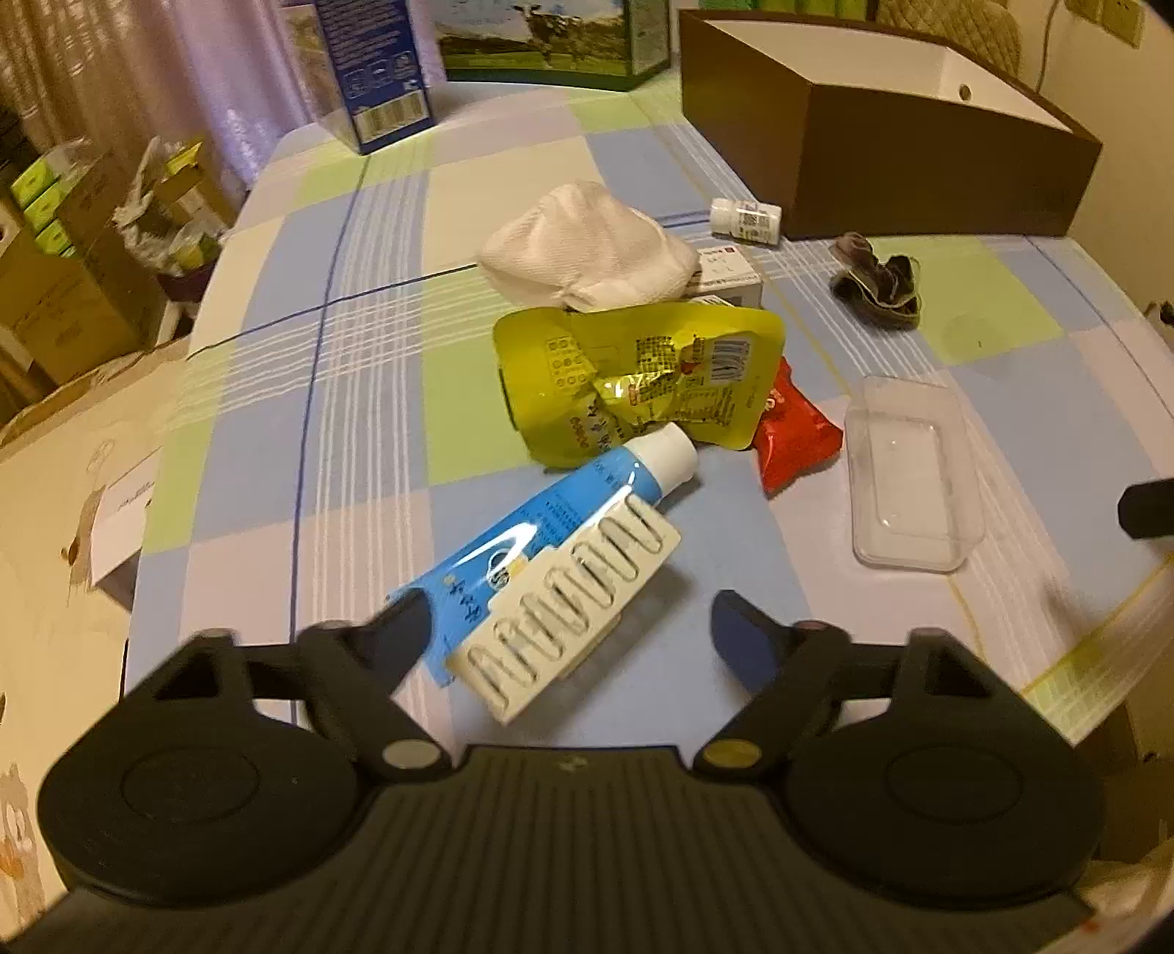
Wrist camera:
Horizontally in the camera view, the space between the small white bottle at (748, 220) and the blue tube lies on which side of the blue tube, left or right?
(A) left
(B) right

B

A robot reported the small white bottle at (748, 220) as the more distant object compared with the yellow pouch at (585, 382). Was that report accurate?
(A) yes
(B) no

A

Reading the scene left to right like a line of text, which comes first, the small white bottle at (748, 220) or the white slotted clip?
(A) the small white bottle
(B) the white slotted clip

B

Starting at the middle of the photo, does the path to the blue carton at (356, 48) head towards or away from the left border?
(A) towards
(B) away from

A

In a camera coordinate system whose z axis points into the scene, would the blue tube sit at a higher z than the small white bottle at (748, 220)?
(A) yes
(B) no

B

